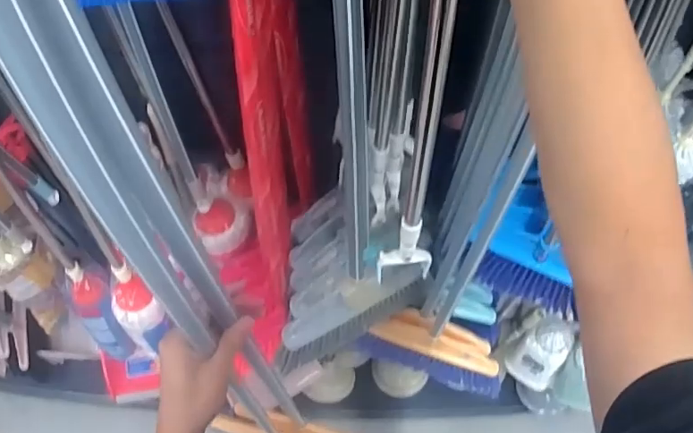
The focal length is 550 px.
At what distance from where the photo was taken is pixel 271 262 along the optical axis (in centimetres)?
84.3

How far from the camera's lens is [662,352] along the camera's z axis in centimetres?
28.1

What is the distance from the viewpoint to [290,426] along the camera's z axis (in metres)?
1.047

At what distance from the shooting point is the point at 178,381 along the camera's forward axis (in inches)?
17.33

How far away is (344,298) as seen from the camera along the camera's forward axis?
877 mm

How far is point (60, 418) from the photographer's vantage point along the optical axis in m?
1.498
